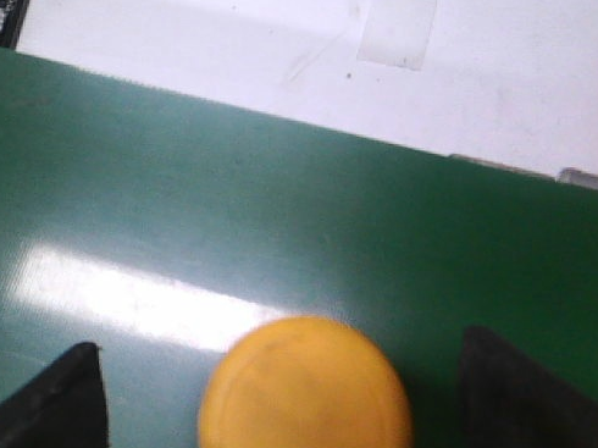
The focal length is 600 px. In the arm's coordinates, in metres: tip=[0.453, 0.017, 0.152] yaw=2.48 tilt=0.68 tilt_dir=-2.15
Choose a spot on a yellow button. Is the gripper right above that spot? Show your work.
Yellow button: pixel (306, 436)
Spot straight below the gripper: (293, 385)
Offset right in the image ≈ 0.003 m
Offset up in the image ≈ -0.010 m
Image right, in the arm's axes = (cos(yaw), sin(yaw)) = (cos(2.48), sin(2.48)) = (-0.789, 0.614)
Image up, in the arm's axes = (-sin(yaw), cos(yaw)) = (-0.614, -0.789)
Move = offset right × image right + offset up × image up = 0.003 × (-0.789, 0.614) + (-0.010) × (-0.614, -0.789) = (0.004, 0.010) m
Goal = tip + move = (0.453, 0.017) + (0.004, 0.010) = (0.457, 0.027) m
Distance to move = √(0.004² + 0.010²) = 0.011 m
Lined up (within 0.02 m)? 0.011 < 0.02, so yes
